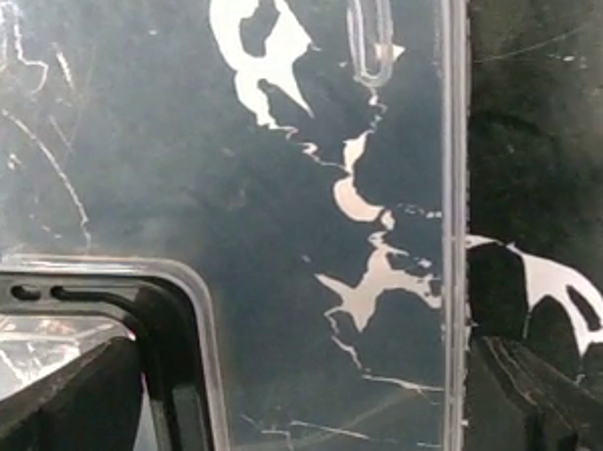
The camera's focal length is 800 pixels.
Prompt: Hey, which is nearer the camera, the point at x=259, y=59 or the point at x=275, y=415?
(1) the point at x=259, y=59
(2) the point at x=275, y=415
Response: 1

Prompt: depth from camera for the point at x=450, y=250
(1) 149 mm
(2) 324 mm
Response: 1

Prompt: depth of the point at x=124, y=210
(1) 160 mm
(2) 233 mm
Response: 1

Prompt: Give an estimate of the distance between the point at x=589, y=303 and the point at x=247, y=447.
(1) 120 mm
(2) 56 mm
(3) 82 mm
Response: 3

